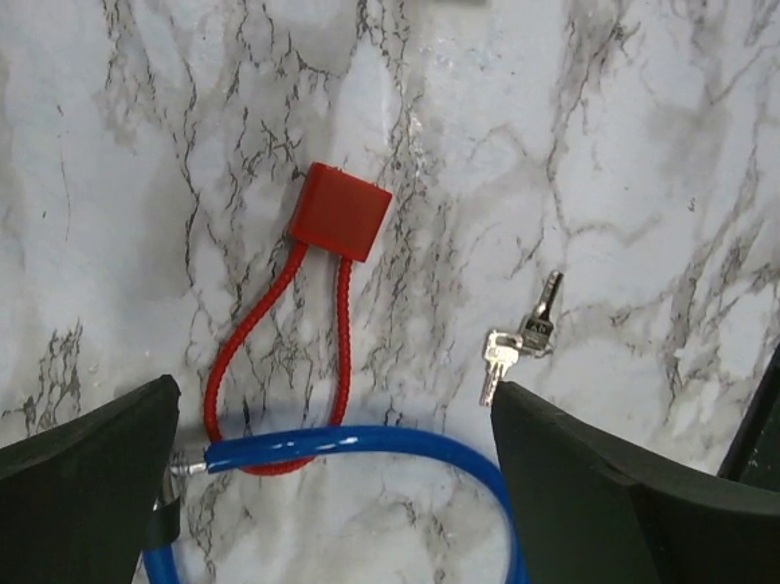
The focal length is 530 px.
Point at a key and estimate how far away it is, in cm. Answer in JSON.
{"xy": [504, 348], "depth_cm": 26.5}
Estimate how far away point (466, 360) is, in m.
0.26
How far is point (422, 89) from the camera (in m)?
0.22
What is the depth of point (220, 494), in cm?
24.3
